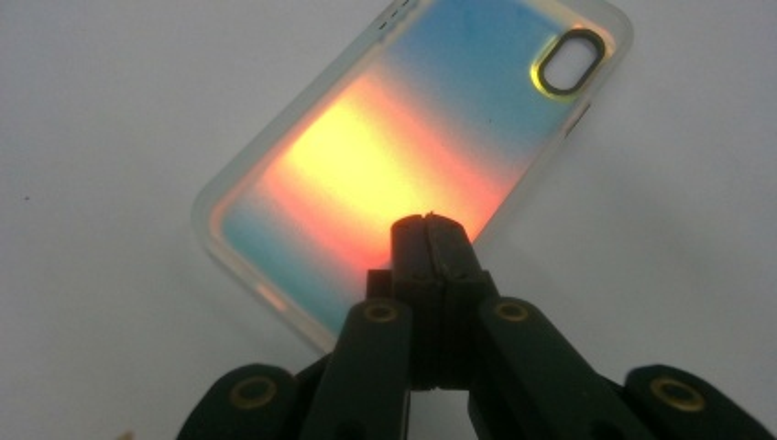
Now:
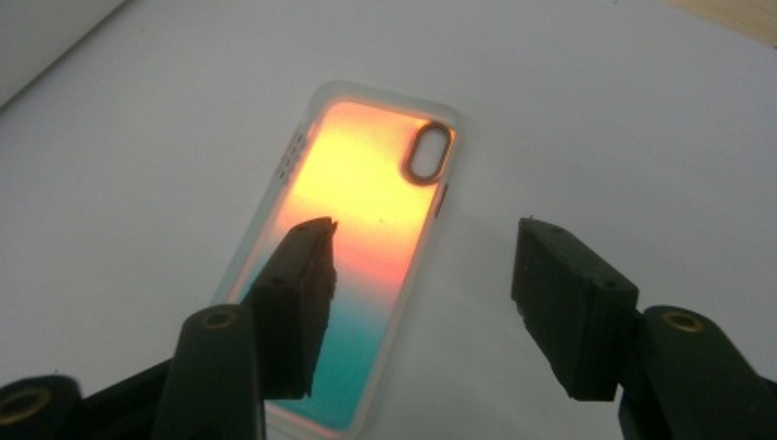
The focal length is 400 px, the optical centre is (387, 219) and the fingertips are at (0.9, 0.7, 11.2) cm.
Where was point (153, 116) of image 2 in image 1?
out of view
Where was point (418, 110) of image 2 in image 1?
[571, 9]
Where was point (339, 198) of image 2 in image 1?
[447, 82]
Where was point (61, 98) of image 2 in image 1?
out of view
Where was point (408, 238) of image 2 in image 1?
[524, 148]
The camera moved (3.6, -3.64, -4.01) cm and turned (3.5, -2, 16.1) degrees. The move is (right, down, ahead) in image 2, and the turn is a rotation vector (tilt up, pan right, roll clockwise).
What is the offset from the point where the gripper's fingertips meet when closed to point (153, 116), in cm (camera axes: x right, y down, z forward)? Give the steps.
Same point in image 1: out of view, so can't triangulate
Estimated depth ~ 21.1 cm
Right of the camera ~ -12.5 cm
Down from the camera ~ -5.5 cm
From the fingertips = (right, down, depth) - fingertips = (-12.5, -5.5, 21.1) - (0.9, 0.7, 11.2) = (-13.4, -6.2, 9.9) cm
Would the fingertips close on that exact spot? no
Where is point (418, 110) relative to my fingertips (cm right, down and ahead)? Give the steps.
Same point in image 1: (571, 9)
Lens distortion: small
Corrected for the turn = (571, 9) rotated by (-3.5, 2, -16.1) degrees = (520, -7)
Parallax in y = -7 - 110 = -117 px
Pixels from centre = -7 - 219 = -226 px
Depth = (focal length * move down - pixels from centre * move ahead) / parallax = (400 * (-3.64) - (-226) * (-4.01)) / (-117) = (-1456 - 906.26) / (-117) = -2362.26 / (-117) = 20.2 cm
Right of the camera = (x - centre x) * depth / focal length = (418 - 387) * 20.2 / 400 = 1.6 cm
Down from the camera = (y - centre y) * depth / focal length = (110 - 219) * 20.2 / 400 = -5.5 cm
From the fingertips = (right, down, depth) - fingertips = (1.6, -5.5, 20.2) - (0.9, 0.7, 11.2) = (0.7, -6.2, 9.0) cm
Would the fingertips close on that exact spot? no
